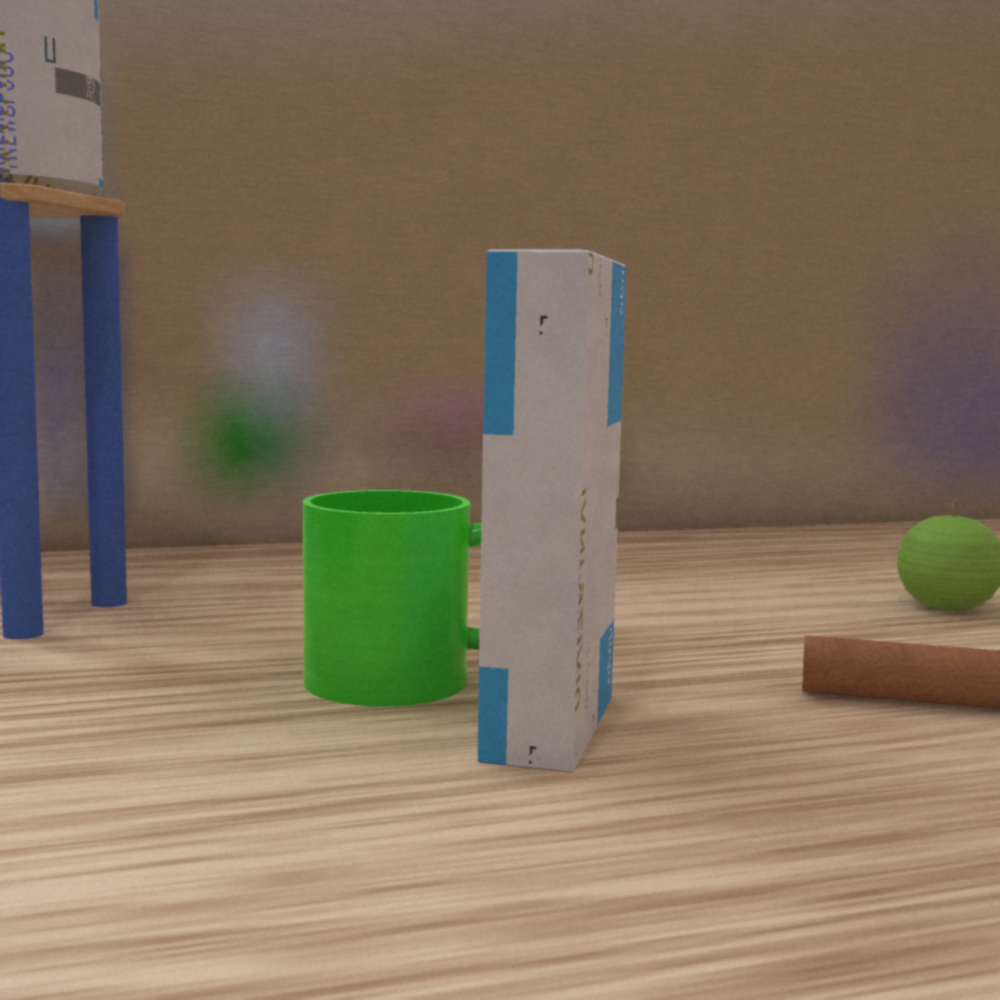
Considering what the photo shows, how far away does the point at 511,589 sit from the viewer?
427 mm

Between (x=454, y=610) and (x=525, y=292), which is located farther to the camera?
(x=454, y=610)

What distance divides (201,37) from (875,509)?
25.60 inches

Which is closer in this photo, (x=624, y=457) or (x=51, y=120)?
(x=51, y=120)

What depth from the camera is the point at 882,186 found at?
0.982m

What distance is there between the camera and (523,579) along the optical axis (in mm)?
425

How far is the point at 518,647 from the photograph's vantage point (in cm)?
42.9

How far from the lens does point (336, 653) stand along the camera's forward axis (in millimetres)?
504

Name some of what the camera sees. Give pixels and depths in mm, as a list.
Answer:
- box (549, 503): 419 mm

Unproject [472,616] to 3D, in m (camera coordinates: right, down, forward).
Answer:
(-0.015, 0.065, 0.663)

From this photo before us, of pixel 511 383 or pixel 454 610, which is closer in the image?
pixel 511 383

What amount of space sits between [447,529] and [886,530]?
592 millimetres

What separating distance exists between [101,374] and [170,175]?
0.740 feet

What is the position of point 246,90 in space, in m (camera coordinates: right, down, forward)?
(-0.174, -0.281, 0.821)

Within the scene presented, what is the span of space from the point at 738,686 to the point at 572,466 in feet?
0.587

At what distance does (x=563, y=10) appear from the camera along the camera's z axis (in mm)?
880

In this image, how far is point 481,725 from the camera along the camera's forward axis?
437 mm

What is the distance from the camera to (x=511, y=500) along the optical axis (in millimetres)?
423
